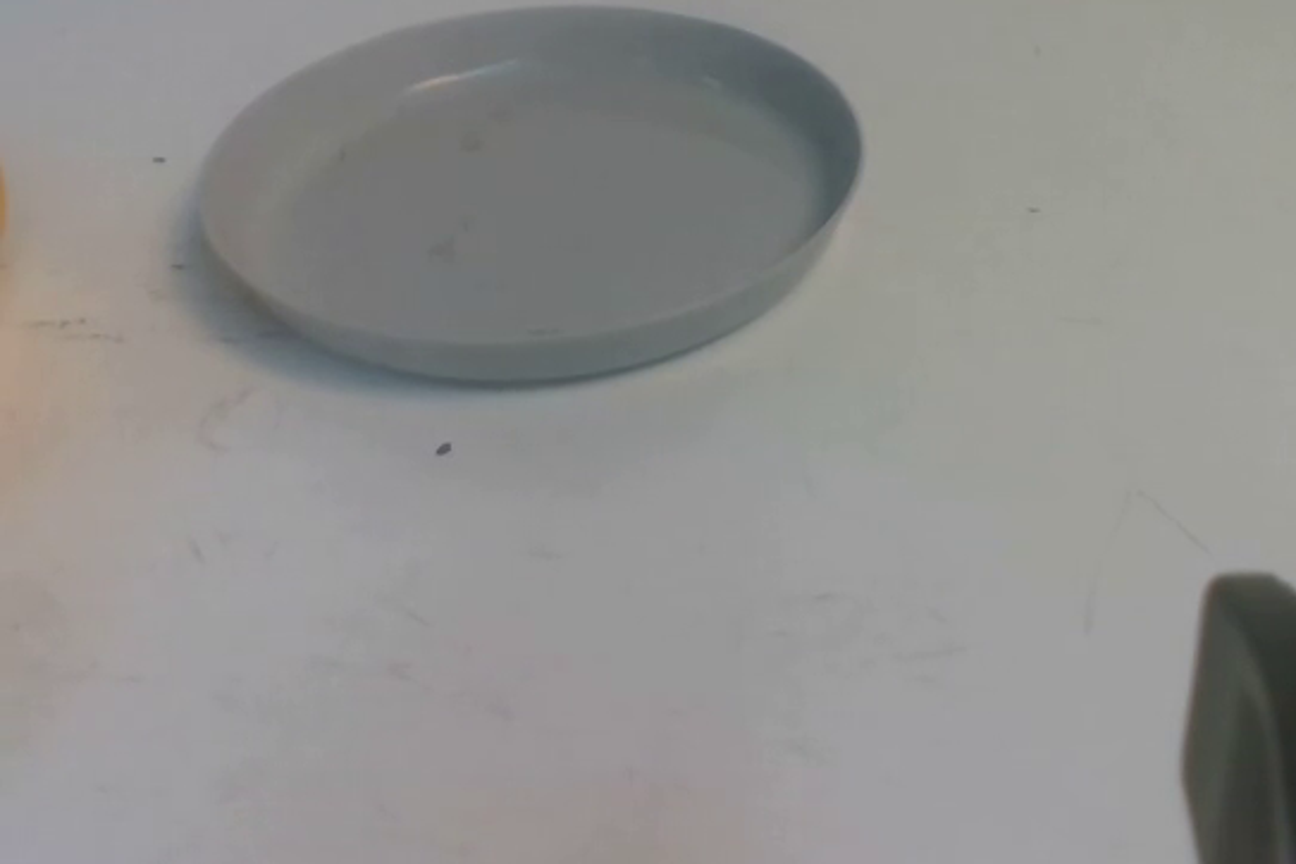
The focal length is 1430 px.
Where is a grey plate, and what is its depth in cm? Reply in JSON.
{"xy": [528, 182], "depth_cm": 42.7}
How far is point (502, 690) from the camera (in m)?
0.285
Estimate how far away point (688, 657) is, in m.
0.292
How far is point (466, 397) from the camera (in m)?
0.353
